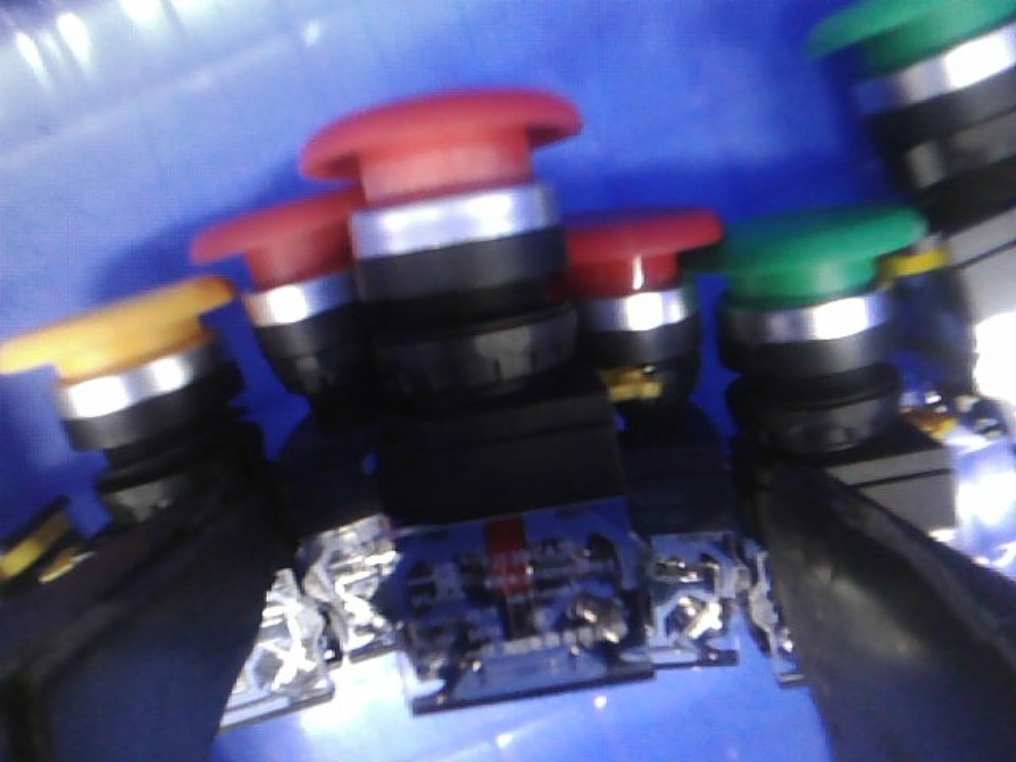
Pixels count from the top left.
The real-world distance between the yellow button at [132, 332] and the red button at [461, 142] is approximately 6.1 cm.
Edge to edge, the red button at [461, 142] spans 1.1 cm.
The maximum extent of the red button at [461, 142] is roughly 3.6 cm.
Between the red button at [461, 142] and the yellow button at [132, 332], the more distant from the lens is the yellow button.
